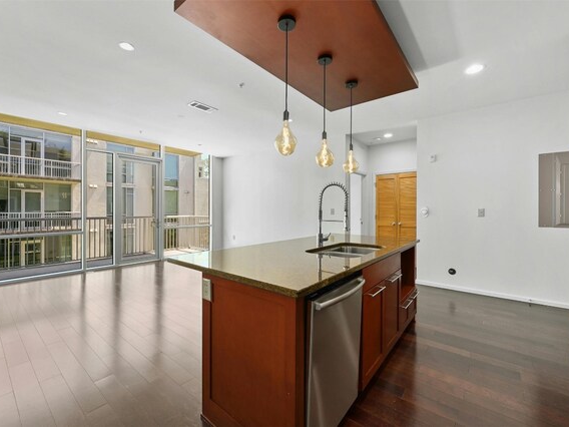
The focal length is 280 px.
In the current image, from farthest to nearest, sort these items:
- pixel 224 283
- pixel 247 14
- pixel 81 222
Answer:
1. pixel 81 222
2. pixel 247 14
3. pixel 224 283

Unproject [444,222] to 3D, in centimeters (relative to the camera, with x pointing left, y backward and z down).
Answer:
(-249, -442, 13)

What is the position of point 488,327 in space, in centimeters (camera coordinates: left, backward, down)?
(-215, -301, 120)

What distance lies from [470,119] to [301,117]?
2.52 meters

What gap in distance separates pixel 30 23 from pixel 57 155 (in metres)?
3.57

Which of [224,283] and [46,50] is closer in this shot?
[224,283]

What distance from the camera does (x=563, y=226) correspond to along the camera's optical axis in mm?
3583

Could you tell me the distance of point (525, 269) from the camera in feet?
12.6

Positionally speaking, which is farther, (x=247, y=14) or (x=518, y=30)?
(x=518, y=30)

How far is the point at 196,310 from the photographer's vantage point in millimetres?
3381

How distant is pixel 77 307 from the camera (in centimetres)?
338

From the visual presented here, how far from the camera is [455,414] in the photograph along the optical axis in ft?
5.69

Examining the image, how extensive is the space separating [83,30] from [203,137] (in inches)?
140

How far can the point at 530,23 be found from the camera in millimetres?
2261

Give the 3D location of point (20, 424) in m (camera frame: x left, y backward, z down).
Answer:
(1.53, -1.55, 1.22)

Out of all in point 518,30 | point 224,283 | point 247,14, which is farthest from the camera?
point 518,30

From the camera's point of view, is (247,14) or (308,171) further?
(308,171)

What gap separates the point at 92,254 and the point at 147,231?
3.81 ft

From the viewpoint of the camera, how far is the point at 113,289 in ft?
13.7

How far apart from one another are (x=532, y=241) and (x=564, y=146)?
48.7 inches

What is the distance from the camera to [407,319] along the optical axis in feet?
9.08

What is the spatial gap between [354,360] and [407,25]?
2505 mm

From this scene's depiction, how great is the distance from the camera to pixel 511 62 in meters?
2.87
